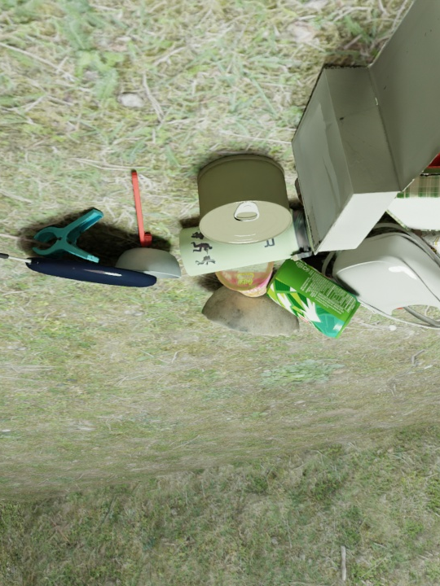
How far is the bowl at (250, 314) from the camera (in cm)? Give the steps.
Opposite edges: (204, 305), (298, 322)
Actual size across the line of sight ≈ 17.5 cm
Apparent size = √((298 − 204)² + (322 − 305)²) = 96 px
Focal length ≈ 750 px
Distance from the camera = focal length × actual size ÷ apparent size = 750 × 17.5 ÷ 96 = 136.7 cm
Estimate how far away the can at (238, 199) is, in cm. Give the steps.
Opposite edges: (198, 198), (288, 198)
Actual size across the line of sight ≈ 12.4 cm
Apparent size = 288 − 198 = 90 px
Distance from the camera = focal length × actual size ÷ apparent size = 750 × 12.4 ÷ 90 = 103.3 cm
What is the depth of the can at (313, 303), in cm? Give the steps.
Opposite edges: (274, 274), (348, 323)
Actual size across the line of sight ≈ 14.8 cm
Apparent size = √((348 − 274)² + (323 − 274)²) = 89 px
Distance from the camera = focal length × actual size ÷ apparent size = 750 × 14.8 ÷ 89 = 124.7 cm
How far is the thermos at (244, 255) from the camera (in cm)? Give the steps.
Opposite edges: (179, 254), (307, 234)
Actual size across the line of sight ≈ 19.9 cm
Apparent size = √((307 − 179)² + (254 − 234)²) = 130 px
Distance from the camera = focal length × actual size ÷ apparent size = 750 × 19.9 ÷ 130 = 114.8 cm
